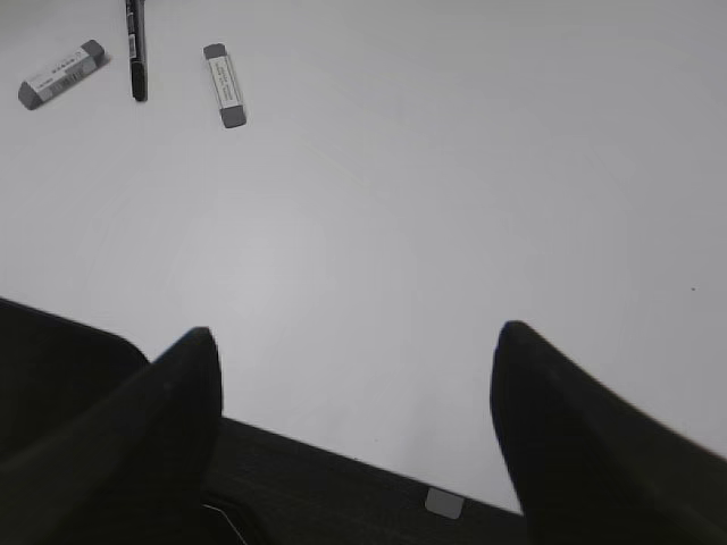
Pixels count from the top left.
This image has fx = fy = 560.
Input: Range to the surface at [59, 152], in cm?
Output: It's about 36.8 centimeters away.
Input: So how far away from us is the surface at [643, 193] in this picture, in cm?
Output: That's 37.4 centimeters.
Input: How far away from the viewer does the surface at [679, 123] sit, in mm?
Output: Around 399 millimeters.
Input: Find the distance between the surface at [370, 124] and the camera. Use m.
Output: Maybe 0.388 meters.
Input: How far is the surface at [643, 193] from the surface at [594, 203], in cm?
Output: Approximately 3.5 centimeters.
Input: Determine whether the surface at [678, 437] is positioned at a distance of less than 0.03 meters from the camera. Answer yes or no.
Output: no
